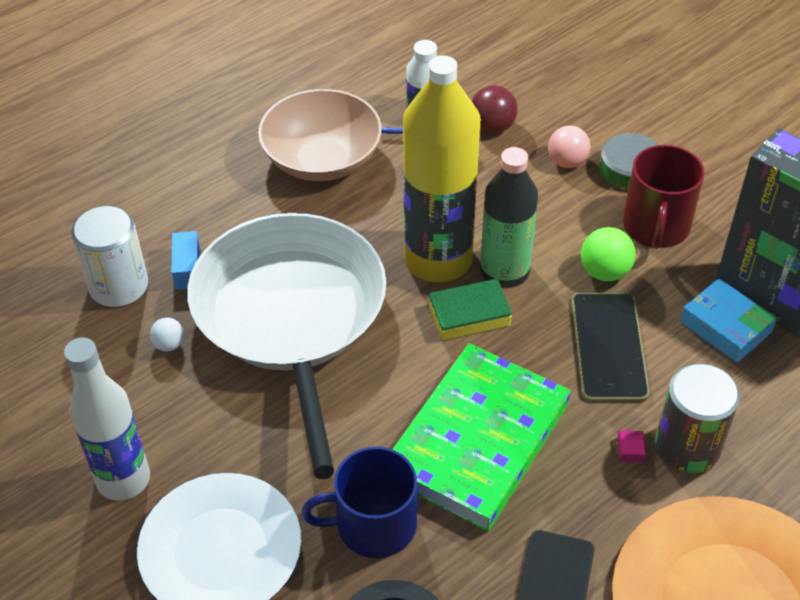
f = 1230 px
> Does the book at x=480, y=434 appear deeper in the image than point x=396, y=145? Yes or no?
no
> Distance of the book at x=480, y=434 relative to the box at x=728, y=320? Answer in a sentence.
It comes to 0.34 m.
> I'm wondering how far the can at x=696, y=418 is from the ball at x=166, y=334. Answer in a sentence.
I get 0.62 m.
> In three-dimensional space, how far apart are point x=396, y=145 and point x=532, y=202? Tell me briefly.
About 0.33 m.
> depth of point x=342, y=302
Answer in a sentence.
The depth is 1.52 m.
